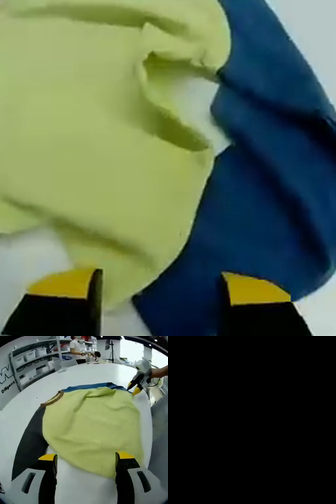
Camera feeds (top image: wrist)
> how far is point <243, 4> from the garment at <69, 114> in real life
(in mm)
Just about 209 mm.
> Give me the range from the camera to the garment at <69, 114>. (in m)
0.194 m, roughly.
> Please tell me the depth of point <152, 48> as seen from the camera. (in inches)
Roughly 8.7 in from the viewpoint.
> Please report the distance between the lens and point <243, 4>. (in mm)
About 260 mm.
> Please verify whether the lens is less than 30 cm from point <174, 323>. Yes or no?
Yes
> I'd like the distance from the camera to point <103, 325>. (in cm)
Roughly 12.5 cm from the viewpoint.
